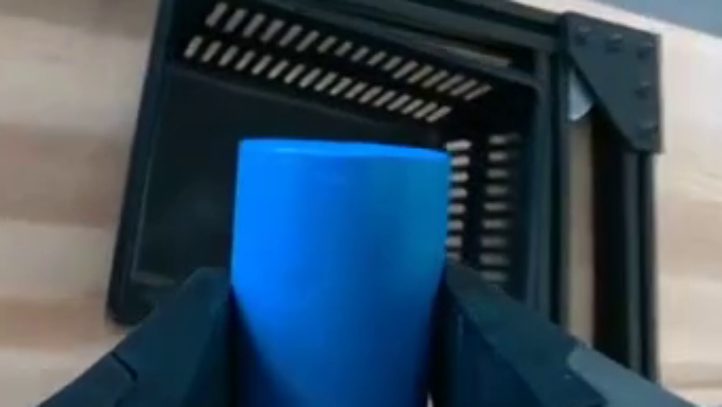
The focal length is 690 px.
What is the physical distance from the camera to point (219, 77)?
263 mm

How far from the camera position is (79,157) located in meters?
0.237

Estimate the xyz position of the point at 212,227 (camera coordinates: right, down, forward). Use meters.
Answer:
(-0.057, 0.009, 0.260)

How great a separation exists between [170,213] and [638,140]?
224 millimetres

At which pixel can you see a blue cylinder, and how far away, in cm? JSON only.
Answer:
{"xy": [337, 321], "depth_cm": 8.8}

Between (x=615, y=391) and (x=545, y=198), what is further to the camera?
(x=545, y=198)

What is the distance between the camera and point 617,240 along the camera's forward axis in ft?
1.141

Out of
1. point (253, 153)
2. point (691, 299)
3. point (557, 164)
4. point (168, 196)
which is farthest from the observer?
point (691, 299)

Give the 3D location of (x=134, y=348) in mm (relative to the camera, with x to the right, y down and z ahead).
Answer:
(-25, 16, 74)

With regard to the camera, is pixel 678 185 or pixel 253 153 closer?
pixel 253 153

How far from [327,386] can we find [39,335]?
176 mm

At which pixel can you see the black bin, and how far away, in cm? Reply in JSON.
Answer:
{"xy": [185, 170], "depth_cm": 25.6}

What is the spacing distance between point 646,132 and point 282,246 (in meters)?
0.300

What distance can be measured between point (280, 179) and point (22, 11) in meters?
0.192

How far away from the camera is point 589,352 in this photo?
0.258ft

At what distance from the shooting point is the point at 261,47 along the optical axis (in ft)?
0.806

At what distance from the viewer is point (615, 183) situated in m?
0.350

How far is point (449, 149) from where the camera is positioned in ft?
1.020

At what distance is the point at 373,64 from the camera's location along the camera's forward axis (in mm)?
256
